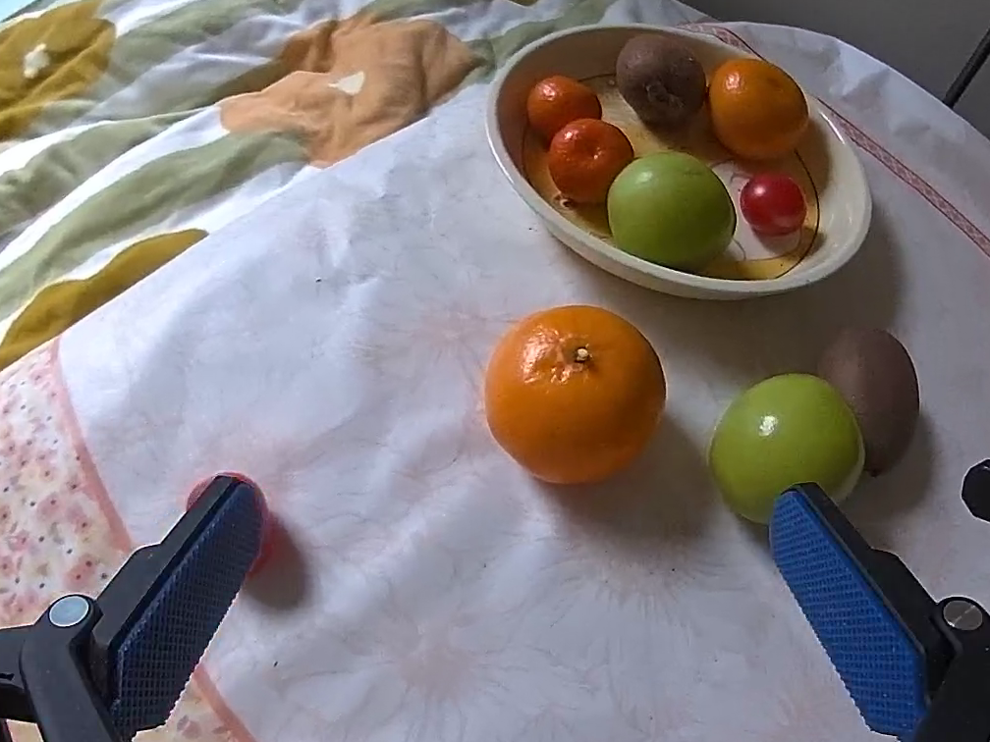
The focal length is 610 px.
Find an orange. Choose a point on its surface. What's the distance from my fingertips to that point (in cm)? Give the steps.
Where the fingertips would meet: at (517, 469), depth ≈ 13.1 cm
Orange: at (573, 387), depth ≈ 18.2 cm
Forward = object depth - fingertip depth = 18.2 - 13.1 = 5.1 cm
Right of the fingertips ≈ 1.7 cm
Down from the fingertips ≈ -1.2 cm
Straight-line distance = sqrt(forward^2 + right^2 + down^2) = sqrt(5.1^2 + 1.7^2 + (-1.2)^2) = 5.5 cm
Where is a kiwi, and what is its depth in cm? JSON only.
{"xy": [660, 77], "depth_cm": 28.7}
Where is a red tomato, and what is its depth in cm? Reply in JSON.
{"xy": [769, 200], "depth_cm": 26.3}
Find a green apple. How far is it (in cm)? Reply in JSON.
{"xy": [792, 431], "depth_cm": 17.9}
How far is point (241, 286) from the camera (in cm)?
24.7
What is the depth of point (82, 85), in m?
0.56
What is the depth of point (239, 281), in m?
0.25
